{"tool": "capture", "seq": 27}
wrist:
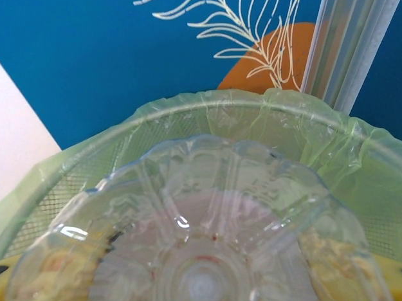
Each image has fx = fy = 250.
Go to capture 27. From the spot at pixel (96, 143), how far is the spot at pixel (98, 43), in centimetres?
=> ~7.2 cm
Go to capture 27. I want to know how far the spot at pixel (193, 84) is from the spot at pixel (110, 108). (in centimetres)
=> Straight line: 7.7 cm.
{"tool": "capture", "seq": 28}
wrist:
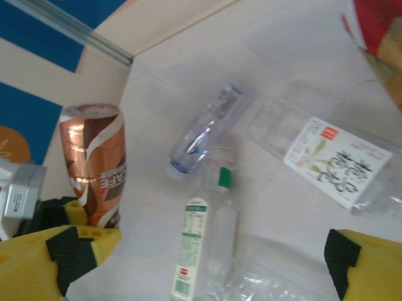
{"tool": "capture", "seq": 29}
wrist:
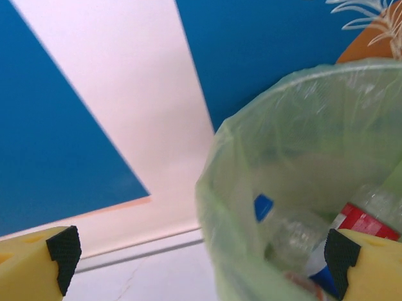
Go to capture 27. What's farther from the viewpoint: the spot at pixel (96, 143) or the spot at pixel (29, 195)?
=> It's the spot at pixel (96, 143).
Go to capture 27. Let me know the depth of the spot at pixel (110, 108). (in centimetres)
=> 21.9 cm from the camera.
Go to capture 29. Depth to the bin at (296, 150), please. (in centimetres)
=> The bin at (296, 150) sits about 32.0 cm away.
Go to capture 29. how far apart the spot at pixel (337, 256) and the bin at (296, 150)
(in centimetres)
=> Approximately 24.7 cm.
